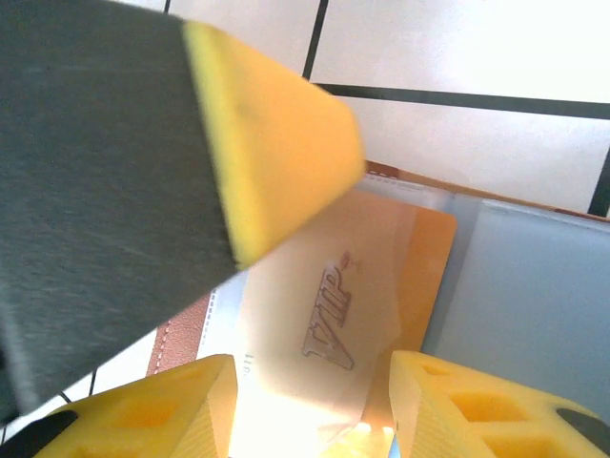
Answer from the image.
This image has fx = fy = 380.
The distance from the camera to the spot at (518, 200) comes out to 102 millimetres.
The distance from the camera to the spot at (505, 25) comes out to 106 millimetres.
Measured from the camera, the spot at (481, 168) is 108 millimetres away.
Looking through the camera, the spot at (318, 366) is about 113 millimetres away.
Measured point to point, the spot at (505, 25) and the spot at (518, 200) are 50 millimetres apart.
